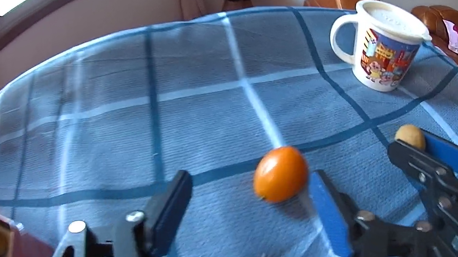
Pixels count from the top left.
grip width for the orange fruit near [280, 175] (meters) ... 0.041
Euclidean distance the orange fruit near [280, 175] to the cartoon mug near [389, 34] (meters) ... 0.185
the cartoon mug depth (meters) ... 0.178
